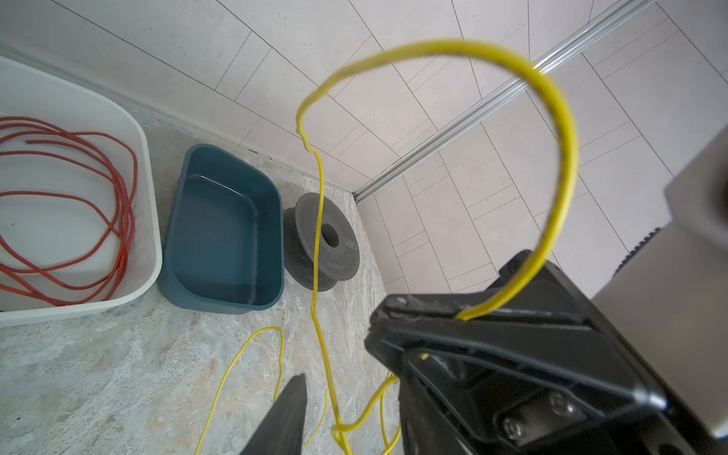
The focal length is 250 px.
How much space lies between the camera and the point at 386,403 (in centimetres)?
58.1

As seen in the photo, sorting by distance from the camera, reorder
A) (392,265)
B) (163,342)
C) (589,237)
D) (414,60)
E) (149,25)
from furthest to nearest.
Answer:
1. (392,265)
2. (589,237)
3. (414,60)
4. (149,25)
5. (163,342)

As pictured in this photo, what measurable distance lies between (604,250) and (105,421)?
894 millimetres

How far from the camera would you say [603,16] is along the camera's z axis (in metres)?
0.583

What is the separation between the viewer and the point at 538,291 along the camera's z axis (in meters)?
0.101

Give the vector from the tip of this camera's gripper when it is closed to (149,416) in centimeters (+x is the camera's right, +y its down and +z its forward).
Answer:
(-21.5, 12.4, 17.7)

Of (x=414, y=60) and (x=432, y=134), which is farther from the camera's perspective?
(x=432, y=134)

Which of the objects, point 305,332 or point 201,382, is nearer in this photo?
point 201,382

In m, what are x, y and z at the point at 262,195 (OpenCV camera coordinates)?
(-0.172, -0.085, 0.491)

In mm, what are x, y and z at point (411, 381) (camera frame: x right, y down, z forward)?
(21, 45, 88)

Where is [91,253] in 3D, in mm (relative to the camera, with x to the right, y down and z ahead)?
(-291, 10, 284)

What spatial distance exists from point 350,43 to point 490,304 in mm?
520

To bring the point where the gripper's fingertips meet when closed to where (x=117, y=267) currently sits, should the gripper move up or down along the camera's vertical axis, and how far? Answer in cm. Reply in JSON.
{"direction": "up", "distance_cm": 2.5}

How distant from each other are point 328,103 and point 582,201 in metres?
0.637

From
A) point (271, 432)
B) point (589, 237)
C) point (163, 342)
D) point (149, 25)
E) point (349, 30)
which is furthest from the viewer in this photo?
point (589, 237)

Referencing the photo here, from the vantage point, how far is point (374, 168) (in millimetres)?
851

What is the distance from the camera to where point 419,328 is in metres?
0.083

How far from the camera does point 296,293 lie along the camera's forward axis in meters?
0.505

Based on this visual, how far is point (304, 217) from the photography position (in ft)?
1.682

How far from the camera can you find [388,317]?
0.086 m

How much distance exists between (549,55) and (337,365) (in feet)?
2.814

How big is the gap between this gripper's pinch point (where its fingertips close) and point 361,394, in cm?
50.3

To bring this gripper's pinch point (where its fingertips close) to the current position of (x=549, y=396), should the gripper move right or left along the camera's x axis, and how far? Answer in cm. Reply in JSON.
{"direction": "right", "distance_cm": 6.9}

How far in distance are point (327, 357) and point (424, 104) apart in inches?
24.15

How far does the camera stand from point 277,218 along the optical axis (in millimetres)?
462

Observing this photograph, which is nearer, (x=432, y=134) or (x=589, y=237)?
(x=589, y=237)

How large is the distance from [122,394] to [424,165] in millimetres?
828
